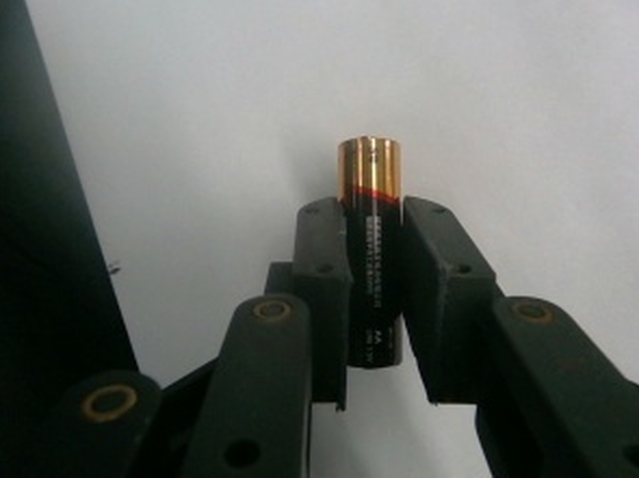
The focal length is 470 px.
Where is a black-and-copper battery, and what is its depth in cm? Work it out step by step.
Pixel: (369, 154)
Edge pixels: (369, 137), (369, 366)
Size in pixels = 366 − 137 = 229 px
Actual size ≈ 4.6 cm
Distance from the camera = focal length × actual size ÷ size in pixels = 470 × 4.6 ÷ 229 = 9.4 cm
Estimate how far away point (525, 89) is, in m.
0.141
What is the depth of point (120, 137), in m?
0.139
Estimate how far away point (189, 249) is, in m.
0.132
